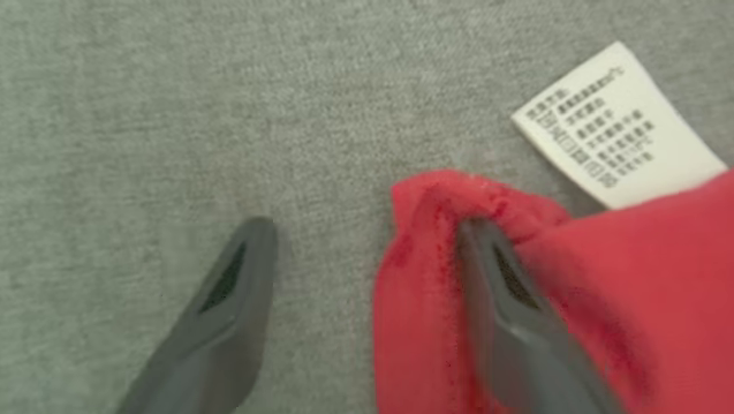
- distance from camera to the point at (75, 301): 3.3 in
- front-most of the point at (333, 328), the point at (504, 7): The point at (333, 328)
- range the point at (504, 7) to the point at (635, 275): 2.2 in
- 3D distance between the point at (363, 358) and the point at (333, 328): 0.3 in
